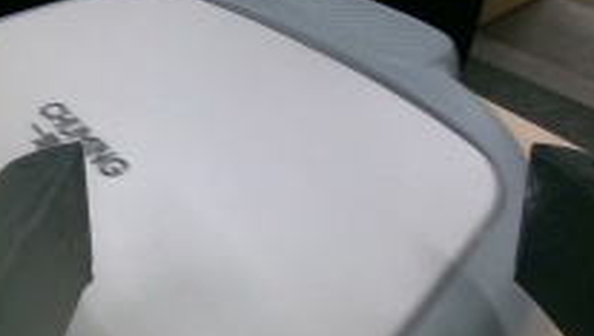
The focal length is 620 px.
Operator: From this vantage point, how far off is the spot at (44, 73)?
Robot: 17.7 cm.
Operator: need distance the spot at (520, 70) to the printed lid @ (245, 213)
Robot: 183.8 cm.
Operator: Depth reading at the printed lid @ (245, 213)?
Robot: 13.6 cm.
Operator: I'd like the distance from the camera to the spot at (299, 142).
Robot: 15.2 cm.
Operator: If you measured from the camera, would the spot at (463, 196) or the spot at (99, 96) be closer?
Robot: The spot at (463, 196).
